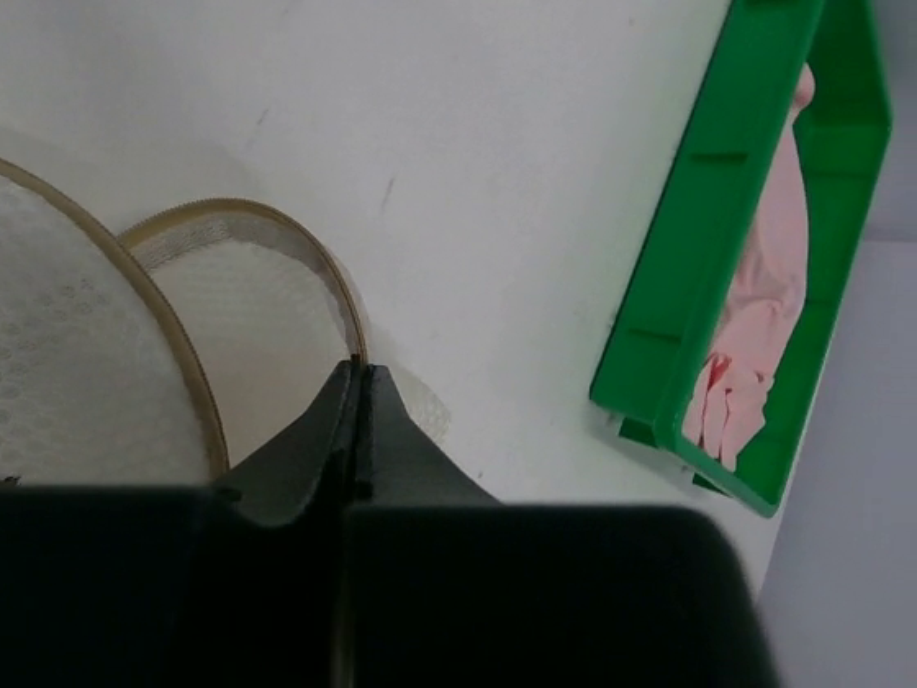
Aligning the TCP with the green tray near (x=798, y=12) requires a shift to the right.
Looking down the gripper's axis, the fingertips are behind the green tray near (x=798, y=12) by 31.8 cm.
